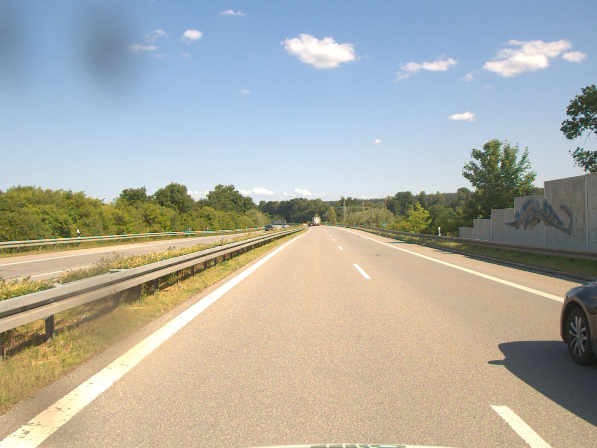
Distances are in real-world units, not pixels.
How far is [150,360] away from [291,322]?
9.68 ft

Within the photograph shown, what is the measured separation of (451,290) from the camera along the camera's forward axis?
13872mm

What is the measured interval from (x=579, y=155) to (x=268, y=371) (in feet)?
142

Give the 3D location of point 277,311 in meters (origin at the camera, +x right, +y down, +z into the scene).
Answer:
(-0.36, 1.44, 10.45)

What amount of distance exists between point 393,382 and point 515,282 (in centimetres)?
1097

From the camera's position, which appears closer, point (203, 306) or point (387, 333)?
point (387, 333)

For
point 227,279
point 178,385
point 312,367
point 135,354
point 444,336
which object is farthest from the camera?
point 227,279

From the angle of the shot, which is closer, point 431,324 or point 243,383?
point 243,383

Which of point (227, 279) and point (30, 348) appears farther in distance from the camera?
point (227, 279)

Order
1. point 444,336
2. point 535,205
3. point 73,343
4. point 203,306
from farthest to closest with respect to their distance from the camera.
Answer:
point 535,205, point 203,306, point 444,336, point 73,343

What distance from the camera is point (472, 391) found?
5.52 meters

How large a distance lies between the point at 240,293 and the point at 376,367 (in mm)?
6889

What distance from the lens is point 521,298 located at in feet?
40.5

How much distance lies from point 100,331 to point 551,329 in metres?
6.47

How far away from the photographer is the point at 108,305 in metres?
11.0

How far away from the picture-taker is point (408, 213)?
7926 cm

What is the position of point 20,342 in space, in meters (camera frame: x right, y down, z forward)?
(-3.47, 1.42, 7.72)

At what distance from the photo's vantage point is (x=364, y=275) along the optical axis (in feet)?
57.7

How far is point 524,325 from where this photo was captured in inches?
358

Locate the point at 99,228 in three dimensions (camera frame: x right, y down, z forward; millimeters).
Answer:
(-17562, 405, 54047)

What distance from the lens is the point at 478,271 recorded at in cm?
1892

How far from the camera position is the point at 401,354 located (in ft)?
23.1

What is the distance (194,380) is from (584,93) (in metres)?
44.3
